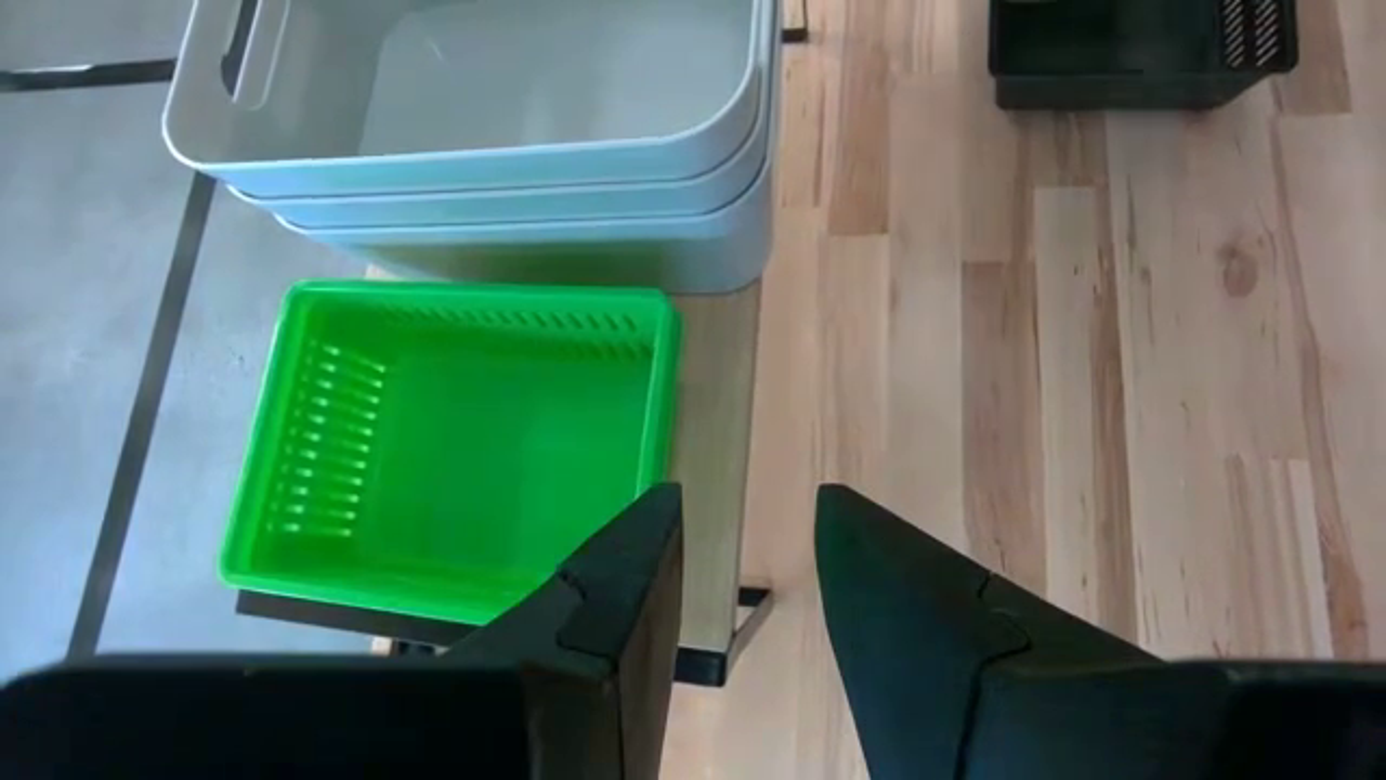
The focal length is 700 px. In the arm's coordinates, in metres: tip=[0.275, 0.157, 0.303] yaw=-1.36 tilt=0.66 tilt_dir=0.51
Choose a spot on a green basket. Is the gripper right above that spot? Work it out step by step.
Green basket: at (458, 458)
Spot straight below the gripper: (841, 577)
Error right in the image ≈ -0.156 m
Error up in the image ≈ 0.047 m
Image right, in the arm's axes = (cos(yaw), sin(yaw)) = (cos(-1.36), sin(-1.36)) = (0.209, -0.978)
Image up, in the arm's axes = (-sin(yaw), cos(yaw)) = (0.978, 0.209)
Move = error right × image right + error up × image up = -0.156 × (0.209, -0.978) + 0.047 × (0.978, 0.209) = (0.013, 0.162) m
Goal = tip + move = (0.275, 0.157) + (0.013, 0.162) = (0.288, 0.319) m
Length of the move = √(0.013² + 0.162²) = 0.163 m
Lined up (within 0.02 m)? 0.163 ≥ 0.02, so no
